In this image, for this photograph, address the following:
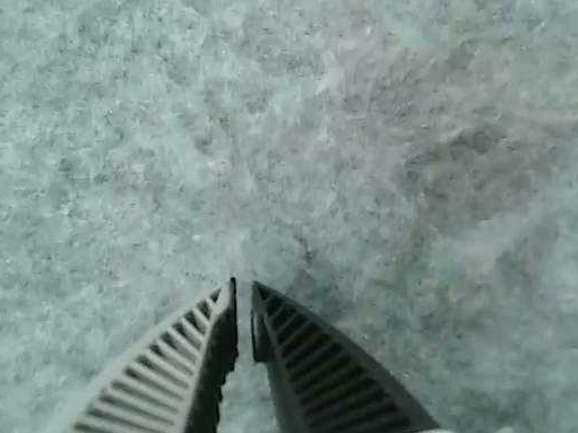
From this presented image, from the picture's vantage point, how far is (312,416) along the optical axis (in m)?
0.08

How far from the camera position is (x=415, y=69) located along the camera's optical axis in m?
0.16

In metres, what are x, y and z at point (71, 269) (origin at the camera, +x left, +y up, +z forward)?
(0.061, -0.015, 0.145)

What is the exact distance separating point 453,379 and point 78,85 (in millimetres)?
139

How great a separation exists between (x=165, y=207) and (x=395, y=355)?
7.7 centimetres

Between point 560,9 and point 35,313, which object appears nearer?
point 35,313

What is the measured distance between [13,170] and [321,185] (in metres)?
0.09

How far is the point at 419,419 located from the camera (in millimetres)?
80

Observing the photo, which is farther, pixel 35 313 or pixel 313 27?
pixel 313 27

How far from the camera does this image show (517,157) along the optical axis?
15.2 centimetres

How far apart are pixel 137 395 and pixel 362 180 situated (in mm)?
89

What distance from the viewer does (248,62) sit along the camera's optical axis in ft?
0.53

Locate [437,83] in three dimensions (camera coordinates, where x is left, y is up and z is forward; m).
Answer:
(-0.045, 0.041, 0.158)

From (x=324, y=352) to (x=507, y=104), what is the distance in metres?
0.10

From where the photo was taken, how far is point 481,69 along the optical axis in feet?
0.52

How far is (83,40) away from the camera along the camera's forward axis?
163mm

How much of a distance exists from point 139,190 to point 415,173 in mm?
81

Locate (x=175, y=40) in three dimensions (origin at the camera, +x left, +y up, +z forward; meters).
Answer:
(0.035, 0.055, 0.162)

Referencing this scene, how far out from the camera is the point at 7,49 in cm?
16.3

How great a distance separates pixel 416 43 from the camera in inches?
6.36
